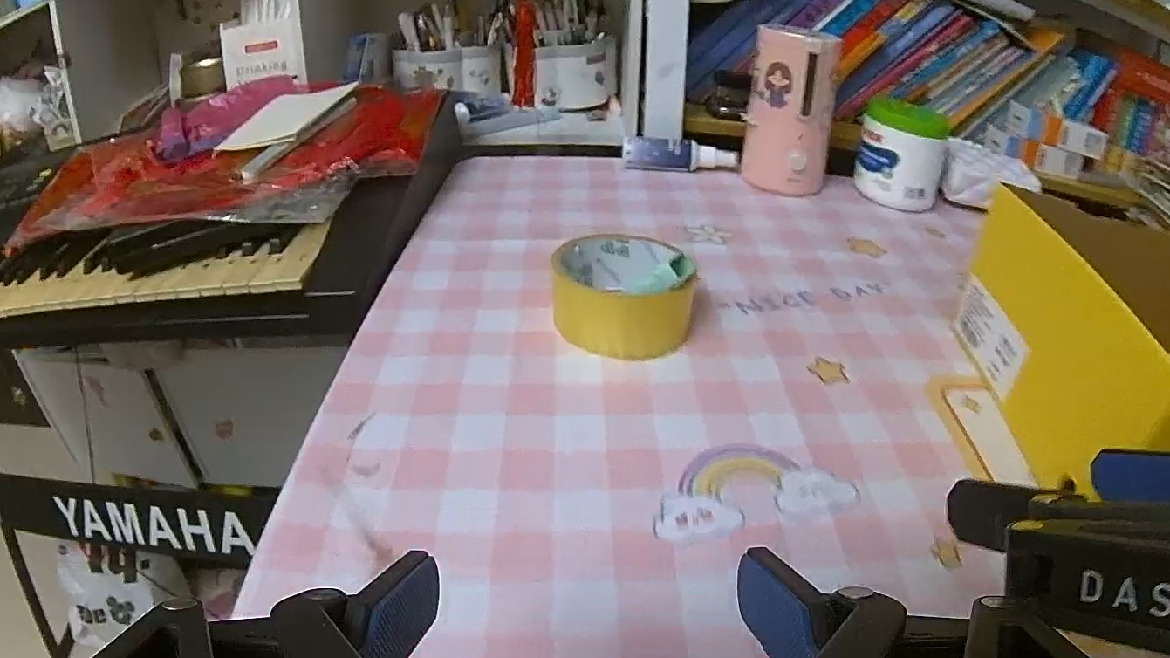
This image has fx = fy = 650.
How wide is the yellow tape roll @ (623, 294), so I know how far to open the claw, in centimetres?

8.4

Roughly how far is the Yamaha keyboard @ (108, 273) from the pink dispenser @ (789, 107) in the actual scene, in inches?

25.2

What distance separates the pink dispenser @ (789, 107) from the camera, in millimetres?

542

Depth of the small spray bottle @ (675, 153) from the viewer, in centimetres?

61.7

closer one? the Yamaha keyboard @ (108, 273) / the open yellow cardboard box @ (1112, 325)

open yellow cardboard box

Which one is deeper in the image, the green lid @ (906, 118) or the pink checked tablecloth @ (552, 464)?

green lid

